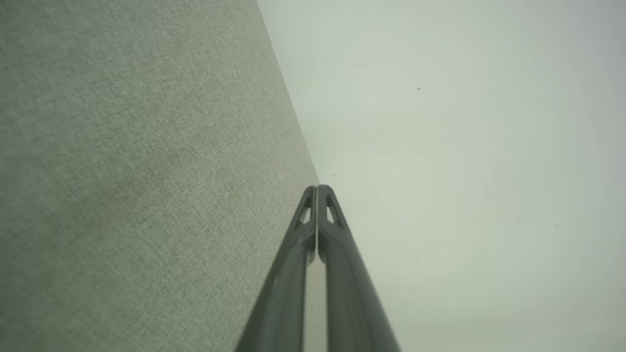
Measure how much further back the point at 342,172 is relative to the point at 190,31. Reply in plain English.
Estimated 479mm.
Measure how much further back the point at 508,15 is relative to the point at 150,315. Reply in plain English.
Estimated 294mm.
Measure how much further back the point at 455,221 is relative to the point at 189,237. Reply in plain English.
Estimated 543mm.
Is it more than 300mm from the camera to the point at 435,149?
Yep
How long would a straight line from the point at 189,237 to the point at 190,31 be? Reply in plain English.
~170mm
